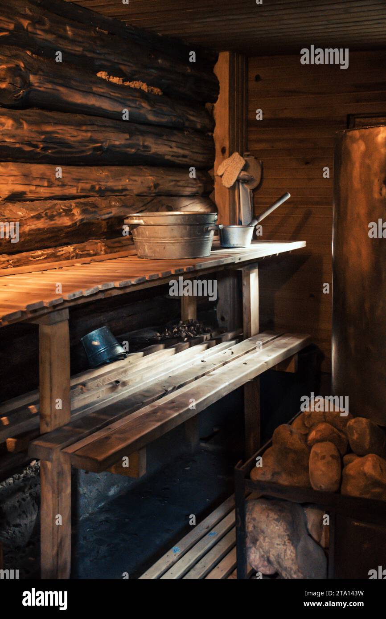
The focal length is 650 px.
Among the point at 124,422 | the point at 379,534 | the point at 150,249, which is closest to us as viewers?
the point at 379,534

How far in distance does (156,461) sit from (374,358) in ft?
8.68

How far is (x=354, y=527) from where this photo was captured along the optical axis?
3.16m

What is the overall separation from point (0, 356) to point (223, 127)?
313cm

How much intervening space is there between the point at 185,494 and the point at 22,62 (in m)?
3.37

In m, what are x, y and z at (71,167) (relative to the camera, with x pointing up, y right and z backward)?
(0.94, -0.81, -4.32)

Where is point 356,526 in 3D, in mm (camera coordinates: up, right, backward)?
(-1053, 792, -3152)

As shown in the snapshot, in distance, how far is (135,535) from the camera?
460 cm

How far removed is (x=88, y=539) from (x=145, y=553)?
0.43 m

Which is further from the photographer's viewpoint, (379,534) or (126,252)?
(126,252)

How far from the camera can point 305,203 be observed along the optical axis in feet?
20.4

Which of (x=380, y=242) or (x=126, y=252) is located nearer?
(x=380, y=242)

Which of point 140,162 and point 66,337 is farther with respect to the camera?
point 140,162

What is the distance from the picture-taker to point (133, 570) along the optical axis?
416 centimetres

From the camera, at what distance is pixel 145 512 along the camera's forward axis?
4.91m

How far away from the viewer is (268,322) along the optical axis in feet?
21.6

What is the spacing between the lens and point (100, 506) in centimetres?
494

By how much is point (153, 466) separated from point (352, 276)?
9.16 feet

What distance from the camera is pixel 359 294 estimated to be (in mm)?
3516

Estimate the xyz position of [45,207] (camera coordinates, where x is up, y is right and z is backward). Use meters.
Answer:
(0.64, -0.92, -4.07)

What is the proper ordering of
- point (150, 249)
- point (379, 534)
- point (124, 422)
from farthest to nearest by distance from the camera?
point (150, 249) > point (124, 422) > point (379, 534)

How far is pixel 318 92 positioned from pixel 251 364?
270 centimetres

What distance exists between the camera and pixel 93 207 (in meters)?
4.50
